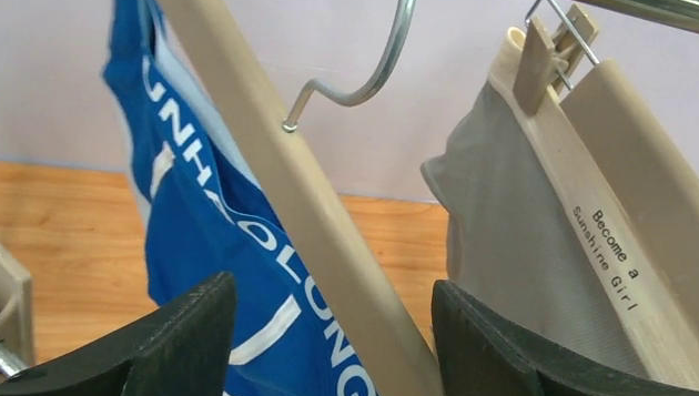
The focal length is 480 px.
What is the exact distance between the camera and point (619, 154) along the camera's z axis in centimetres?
20.6

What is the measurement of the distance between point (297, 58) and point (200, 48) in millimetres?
381

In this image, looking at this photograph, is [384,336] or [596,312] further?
[596,312]

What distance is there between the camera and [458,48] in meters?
0.535

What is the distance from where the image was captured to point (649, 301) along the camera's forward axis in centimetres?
19.8

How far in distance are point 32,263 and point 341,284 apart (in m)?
0.584

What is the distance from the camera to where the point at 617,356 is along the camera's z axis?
216 millimetres

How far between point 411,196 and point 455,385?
0.660 m

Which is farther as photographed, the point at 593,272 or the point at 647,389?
the point at 593,272

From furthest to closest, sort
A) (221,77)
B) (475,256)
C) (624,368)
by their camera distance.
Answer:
(475,256) > (624,368) > (221,77)

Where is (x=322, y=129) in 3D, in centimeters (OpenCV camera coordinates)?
(-3.6, -8.8, 62.6)

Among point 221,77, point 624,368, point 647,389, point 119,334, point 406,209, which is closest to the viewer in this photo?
point 647,389

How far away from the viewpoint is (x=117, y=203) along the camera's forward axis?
64.8 cm

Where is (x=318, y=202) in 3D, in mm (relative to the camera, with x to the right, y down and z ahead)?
(-9, 1, 145)

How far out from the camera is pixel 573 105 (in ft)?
0.744

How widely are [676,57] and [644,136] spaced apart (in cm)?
46.9

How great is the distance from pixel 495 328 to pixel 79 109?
23.88 inches

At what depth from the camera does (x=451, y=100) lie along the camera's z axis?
0.600m

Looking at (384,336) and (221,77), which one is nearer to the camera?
(384,336)

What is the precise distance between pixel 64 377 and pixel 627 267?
21.4 cm

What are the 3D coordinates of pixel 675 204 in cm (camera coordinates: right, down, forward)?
(12.3, 0.3, 18.5)

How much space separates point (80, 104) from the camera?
56.7 centimetres

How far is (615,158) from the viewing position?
0.208m
